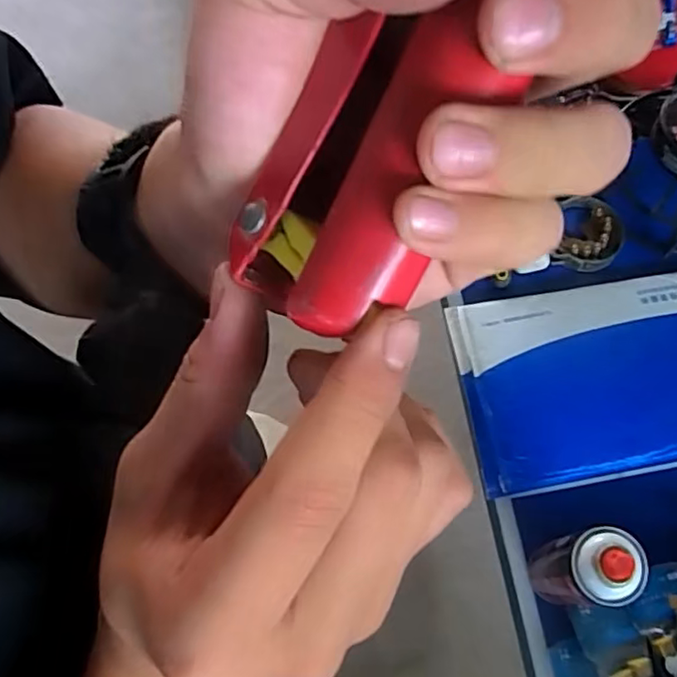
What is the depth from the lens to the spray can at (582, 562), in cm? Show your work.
Edge pixels: (528, 568), (649, 568)
Real span across the line of sight ≈ 11.2 cm
Apparent span = 649 - 528 = 121 px
Focal length ≈ 600 px
Depth = focal length * real span / apparent span = 600 * 11.2 / 121 = 55.5 cm
